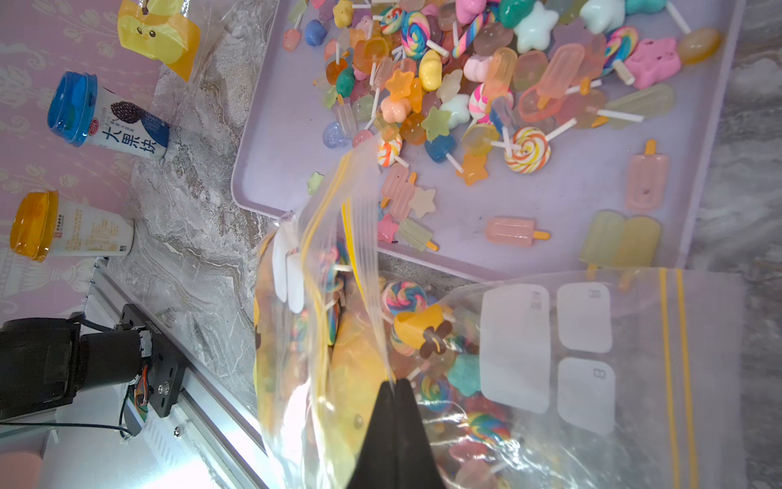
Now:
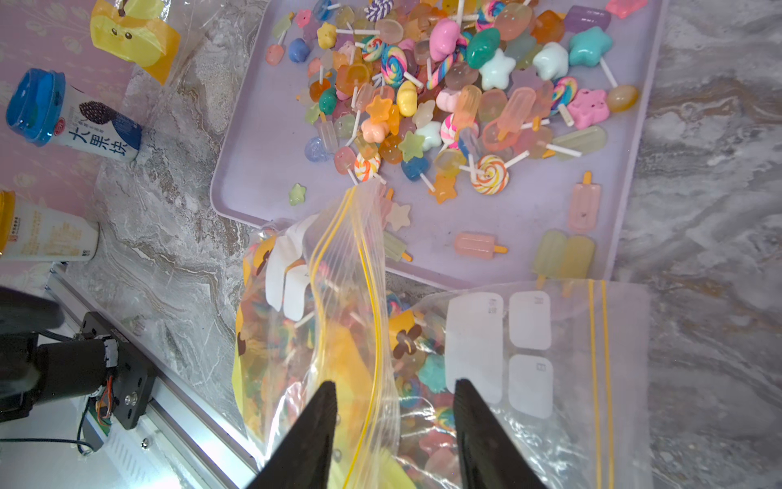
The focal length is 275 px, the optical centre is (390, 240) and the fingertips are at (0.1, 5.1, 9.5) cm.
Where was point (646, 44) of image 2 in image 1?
out of view
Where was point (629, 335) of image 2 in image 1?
[716, 336]
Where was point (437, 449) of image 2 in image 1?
[470, 460]
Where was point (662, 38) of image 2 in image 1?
out of view
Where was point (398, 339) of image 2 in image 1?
[424, 337]
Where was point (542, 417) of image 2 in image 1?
[600, 432]
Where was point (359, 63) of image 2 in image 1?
[378, 37]
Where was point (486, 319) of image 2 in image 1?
[529, 315]
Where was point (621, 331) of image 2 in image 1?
[704, 332]
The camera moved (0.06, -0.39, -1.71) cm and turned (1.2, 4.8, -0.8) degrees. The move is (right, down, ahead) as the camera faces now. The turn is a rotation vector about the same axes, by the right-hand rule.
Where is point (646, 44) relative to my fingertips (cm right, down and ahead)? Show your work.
Match in image 1: out of view, so can't triangulate
Depth: about 16.8 cm
Right of the camera: about 15.7 cm
Down from the camera: about -11.2 cm
Offset = (right, down, depth) - fingertips = (15.7, -11.2, 16.8) - (0.1, 5.1, 9.5) = (15.6, -16.3, 7.3) cm
Between the fingers? no
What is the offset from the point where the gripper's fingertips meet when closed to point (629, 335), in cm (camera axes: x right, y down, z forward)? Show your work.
Match in image 1: (716, 336)
Lens distortion: small
With the camera's turn undone = (716, 336) rotated by (-1.2, -4.8, 0.8) degrees = (666, 338)
Shift in x = 666 - 629 = 37 px
Pixels from centre = 666 - 390 = 276 px
Depth = (focal length * move right - pixels from centre * move ahead) / shift = (275 * 0.06 - 276 * (-1.71)) / 37 = (16.5 - (-471.96)) / 37 = 488.46 / 37 = 13.2 cm
Right of the camera: about 11.5 cm
Down from the camera: about 4.3 cm
Offset = (right, down, depth) - fingertips = (11.5, 4.3, 13.2) - (0.1, 5.1, 9.5) = (11.4, -0.8, 3.7) cm
Between the fingers? no
